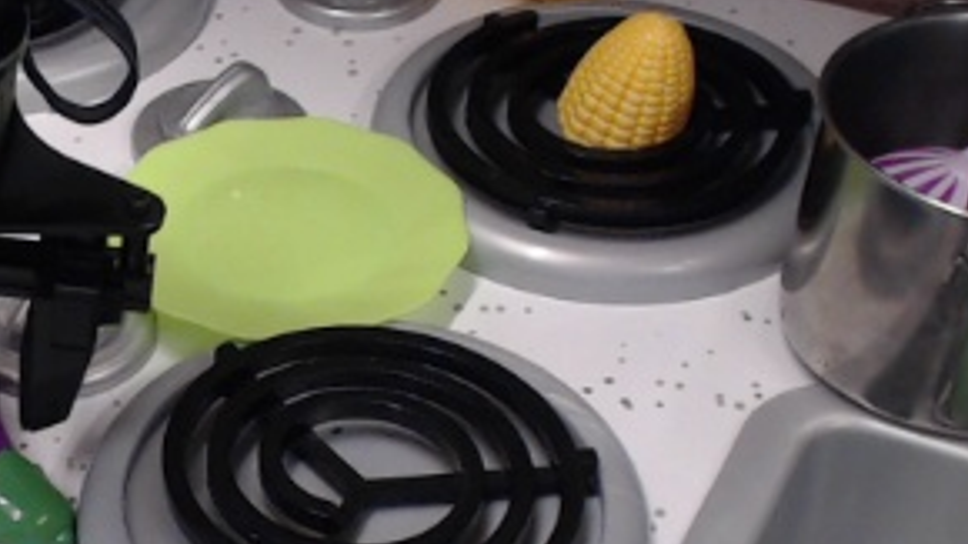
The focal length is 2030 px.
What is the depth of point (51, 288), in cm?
45.8
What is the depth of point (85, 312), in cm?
46.1
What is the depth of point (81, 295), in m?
0.459
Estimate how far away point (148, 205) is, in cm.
45.7
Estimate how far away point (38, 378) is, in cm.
48.0
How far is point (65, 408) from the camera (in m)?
0.489
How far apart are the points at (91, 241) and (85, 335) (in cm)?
2.1
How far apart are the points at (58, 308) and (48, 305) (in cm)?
0.2
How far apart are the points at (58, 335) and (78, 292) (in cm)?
1.4
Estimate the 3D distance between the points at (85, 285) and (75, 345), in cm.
1.6
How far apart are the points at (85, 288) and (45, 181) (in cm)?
2.6
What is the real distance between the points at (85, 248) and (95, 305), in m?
0.013
